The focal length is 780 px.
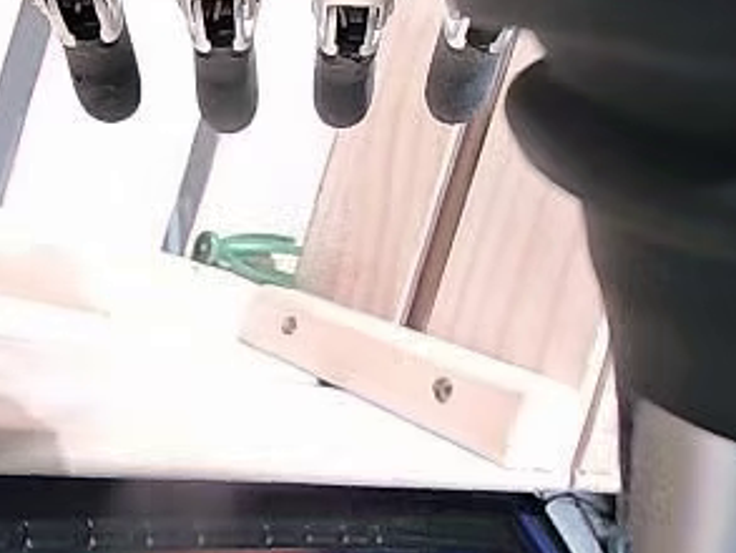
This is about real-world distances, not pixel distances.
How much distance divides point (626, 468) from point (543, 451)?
17.0cm

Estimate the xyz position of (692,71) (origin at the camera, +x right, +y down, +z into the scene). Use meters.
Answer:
(0.019, -0.012, 0.049)

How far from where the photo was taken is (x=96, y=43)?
14.7cm

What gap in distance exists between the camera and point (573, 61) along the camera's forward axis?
0.057 meters

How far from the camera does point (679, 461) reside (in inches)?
2.36

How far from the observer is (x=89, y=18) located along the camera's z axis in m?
0.141

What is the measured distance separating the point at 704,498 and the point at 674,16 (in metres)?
0.034

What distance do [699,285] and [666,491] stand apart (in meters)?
0.018

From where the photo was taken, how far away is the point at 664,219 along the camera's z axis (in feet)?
0.169

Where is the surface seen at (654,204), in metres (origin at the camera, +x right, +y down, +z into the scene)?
(0.018, -0.004, 0.052)

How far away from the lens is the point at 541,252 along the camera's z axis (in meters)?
0.258

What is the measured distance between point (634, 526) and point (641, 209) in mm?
30

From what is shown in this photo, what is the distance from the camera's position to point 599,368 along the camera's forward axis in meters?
0.243

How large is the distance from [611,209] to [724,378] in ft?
0.043

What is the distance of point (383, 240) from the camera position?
295mm

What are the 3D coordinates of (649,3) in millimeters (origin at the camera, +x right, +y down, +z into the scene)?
(16, -16, 49)

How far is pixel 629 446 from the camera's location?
0.214 ft
